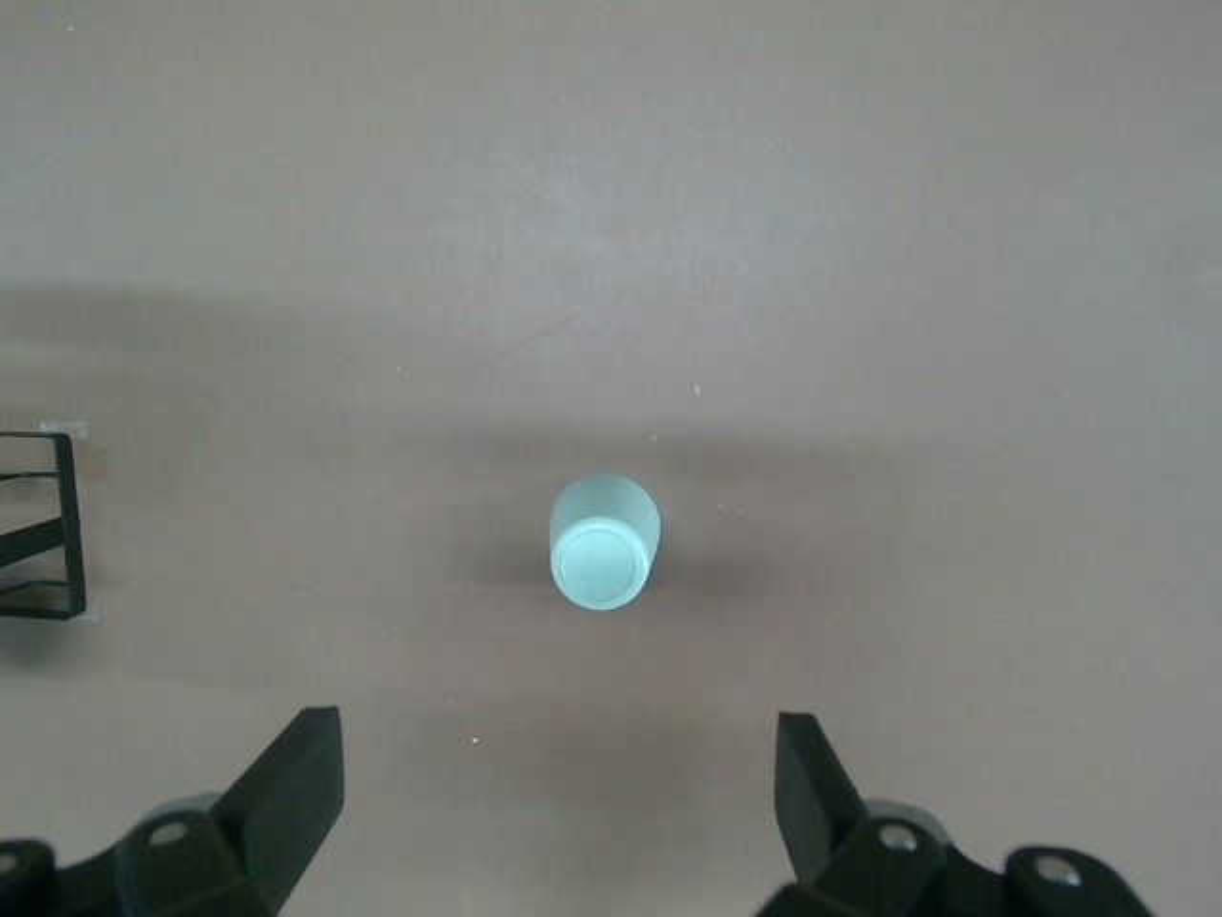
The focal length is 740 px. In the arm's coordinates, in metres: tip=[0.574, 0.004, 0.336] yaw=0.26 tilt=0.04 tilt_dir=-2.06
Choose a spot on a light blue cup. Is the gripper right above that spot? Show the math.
Light blue cup: pixel (604, 516)
Spot straight below the gripper: (609, 479)
Error right in the picture ≈ -0.001 m
Error up in the picture ≈ -0.011 m
Picture right, in the arm's axes = (cos(yaw), sin(yaw)) = (cos(0.26), sin(0.26)) = (0.966, 0.257)
Picture up, in the arm's axes = (-sin(yaw), cos(yaw)) = (-0.257, 0.966)
Move = error right × picture right + error up × picture up = -0.001 × (0.966, 0.257) + (-0.011) × (-0.257, 0.966) = (0.002, -0.011) m
Target = tip + move = (0.574, 0.004) + (0.002, -0.011) = (0.576, -0.007) m
Distance to move = √(0.002² + (-0.011)²) = 0.011 m
Lined up (within 0.02 m)? 0.011 < 0.02, so yes
